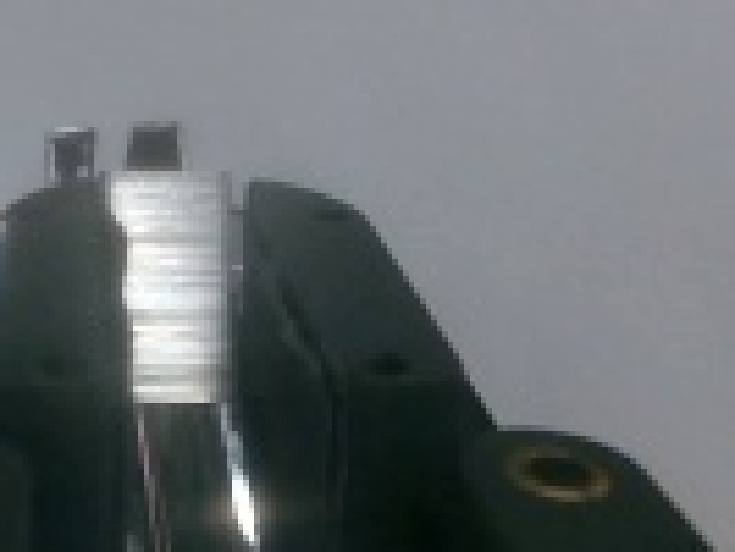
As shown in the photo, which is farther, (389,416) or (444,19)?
(444,19)

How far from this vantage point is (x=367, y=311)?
8.3cm

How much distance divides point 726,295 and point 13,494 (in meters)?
0.138

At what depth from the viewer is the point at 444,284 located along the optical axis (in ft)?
0.572

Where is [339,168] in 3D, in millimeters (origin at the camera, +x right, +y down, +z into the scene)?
(-5, -16, 180)

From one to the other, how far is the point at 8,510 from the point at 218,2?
0.454 ft

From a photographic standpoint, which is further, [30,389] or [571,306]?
[571,306]

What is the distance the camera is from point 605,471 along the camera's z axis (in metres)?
0.073

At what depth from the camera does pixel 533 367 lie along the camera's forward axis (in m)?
0.172

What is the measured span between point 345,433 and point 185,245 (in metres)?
0.028

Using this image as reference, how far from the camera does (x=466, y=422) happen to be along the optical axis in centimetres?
7.7

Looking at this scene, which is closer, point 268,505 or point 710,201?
point 268,505

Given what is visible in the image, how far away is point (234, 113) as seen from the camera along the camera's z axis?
18.0 centimetres

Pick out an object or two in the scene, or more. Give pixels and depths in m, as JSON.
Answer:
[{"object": "silver staple strip", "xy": [168, 284], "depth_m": 0.094}]

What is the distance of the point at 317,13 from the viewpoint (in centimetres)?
19.3

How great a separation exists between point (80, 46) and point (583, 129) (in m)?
0.077

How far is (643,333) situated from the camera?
0.584 feet

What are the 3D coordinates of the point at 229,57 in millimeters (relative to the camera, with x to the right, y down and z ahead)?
(-21, -34, 185)
